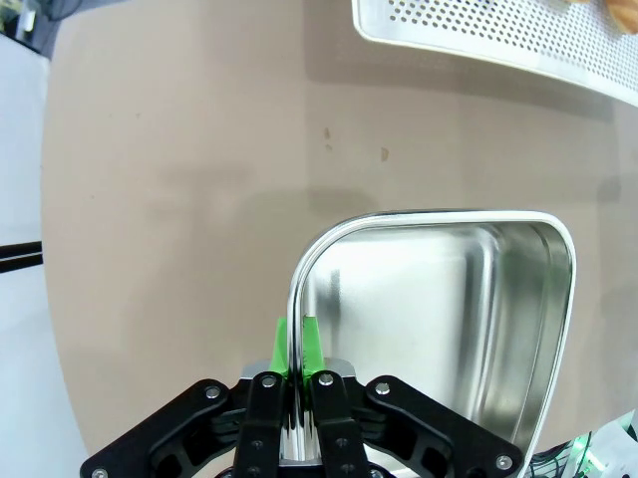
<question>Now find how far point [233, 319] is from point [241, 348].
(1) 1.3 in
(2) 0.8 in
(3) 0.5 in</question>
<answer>(1)</answer>
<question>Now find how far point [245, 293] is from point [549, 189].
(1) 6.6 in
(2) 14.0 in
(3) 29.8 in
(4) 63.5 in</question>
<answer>(2)</answer>
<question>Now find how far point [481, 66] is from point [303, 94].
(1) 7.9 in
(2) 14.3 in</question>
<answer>(1)</answer>
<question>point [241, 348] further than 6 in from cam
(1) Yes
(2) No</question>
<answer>(1)</answer>
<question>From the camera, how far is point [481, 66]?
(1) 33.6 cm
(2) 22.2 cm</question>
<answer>(1)</answer>
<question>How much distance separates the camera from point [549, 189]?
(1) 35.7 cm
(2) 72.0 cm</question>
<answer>(1)</answer>
